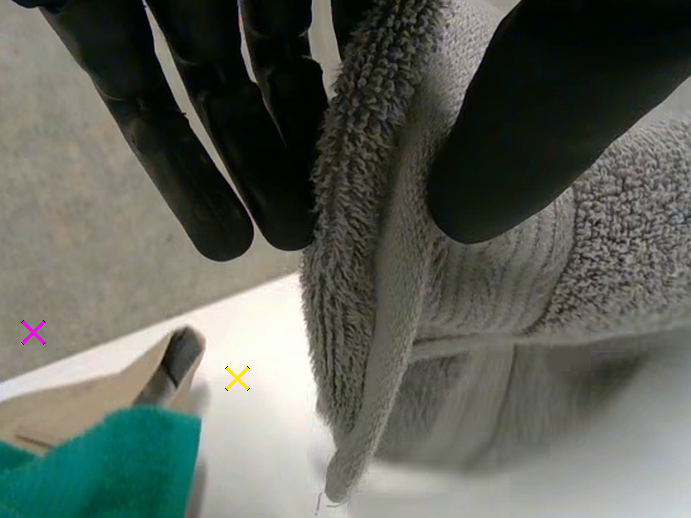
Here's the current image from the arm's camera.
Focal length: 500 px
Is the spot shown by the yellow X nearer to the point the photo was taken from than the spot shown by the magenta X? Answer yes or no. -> Yes
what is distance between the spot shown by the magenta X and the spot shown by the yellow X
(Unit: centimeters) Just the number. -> 28.8
